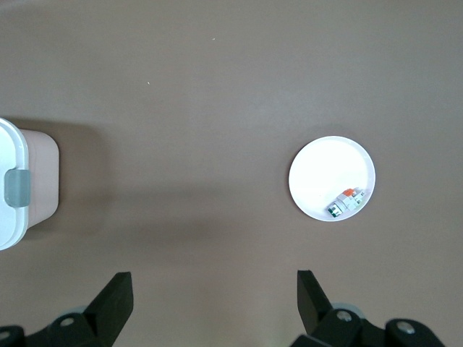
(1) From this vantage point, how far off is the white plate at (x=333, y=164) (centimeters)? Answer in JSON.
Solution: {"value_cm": 61}
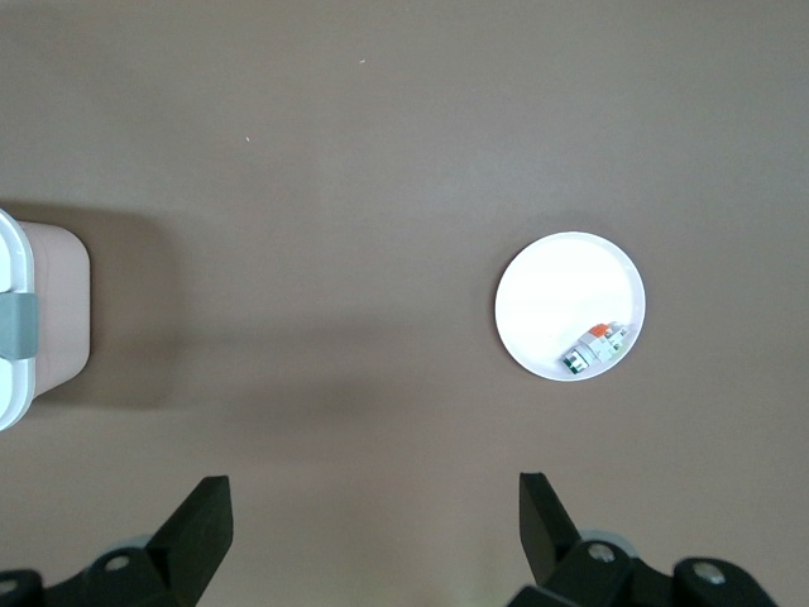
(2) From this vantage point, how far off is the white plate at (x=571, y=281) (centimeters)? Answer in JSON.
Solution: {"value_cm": 61}
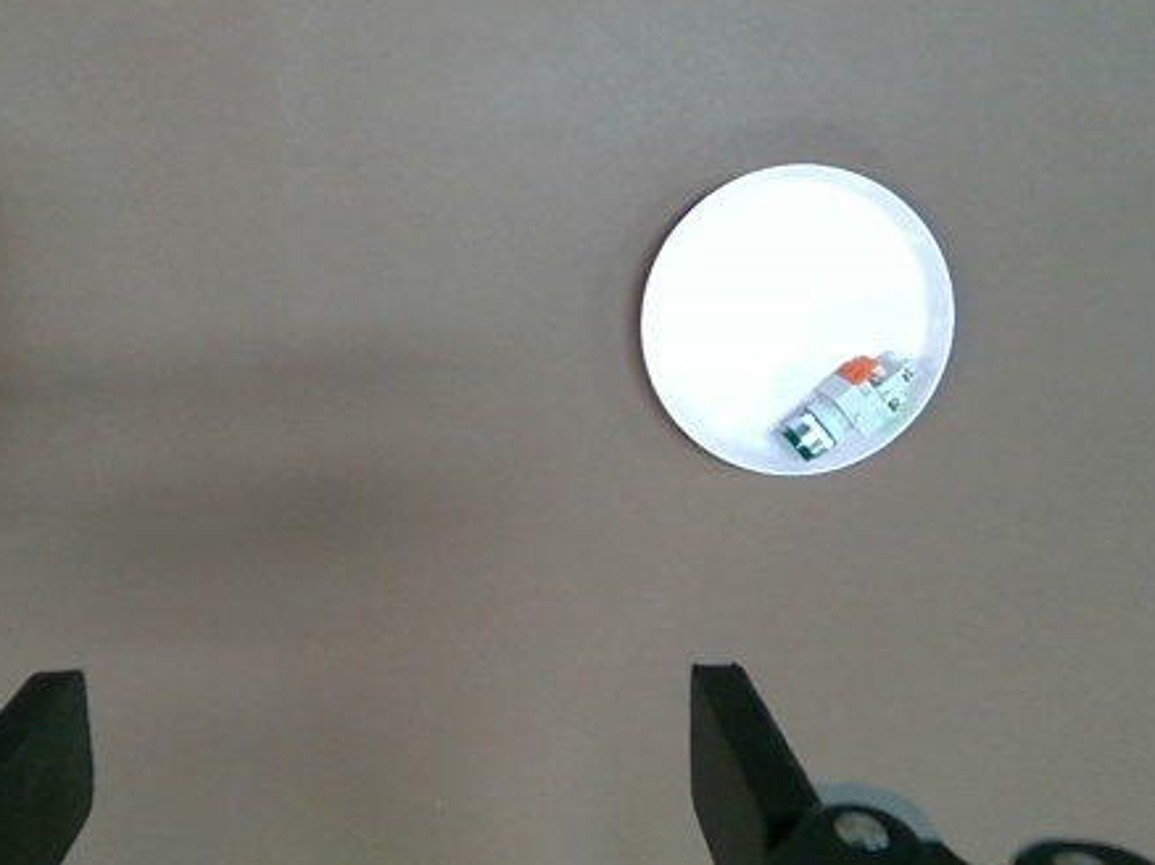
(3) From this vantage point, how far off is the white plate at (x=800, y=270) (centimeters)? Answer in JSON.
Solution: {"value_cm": 61}
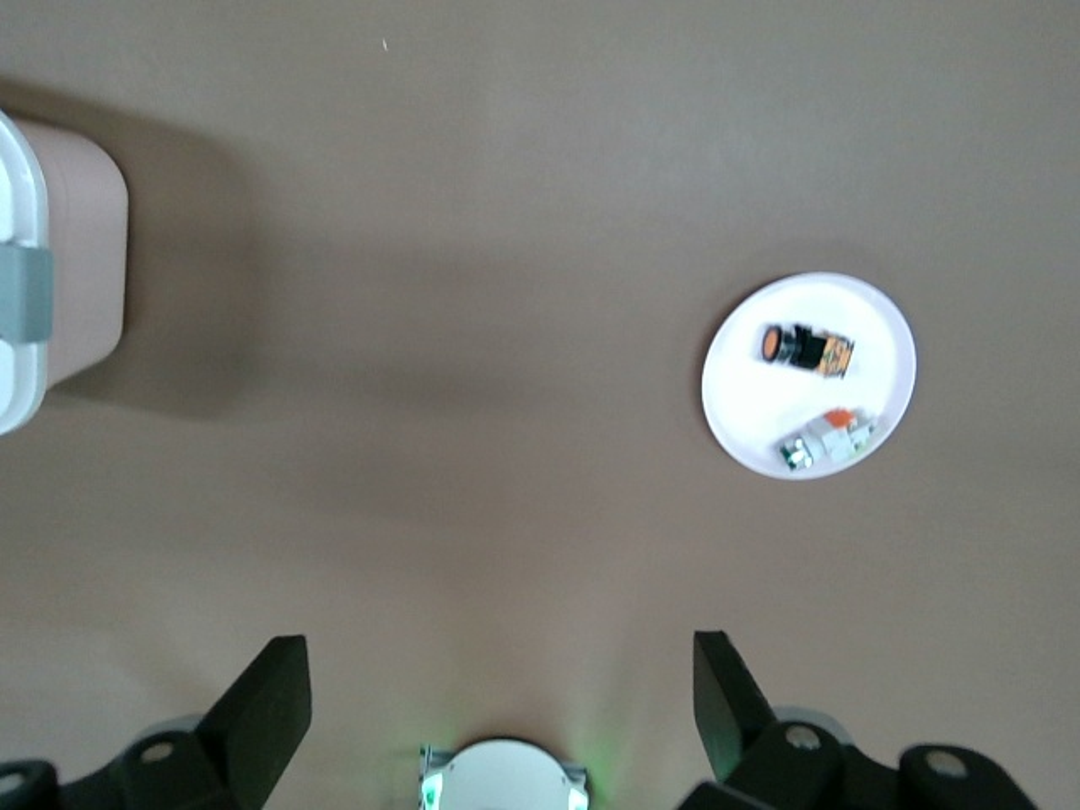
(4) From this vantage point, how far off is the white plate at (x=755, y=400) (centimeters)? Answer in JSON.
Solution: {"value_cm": 59}
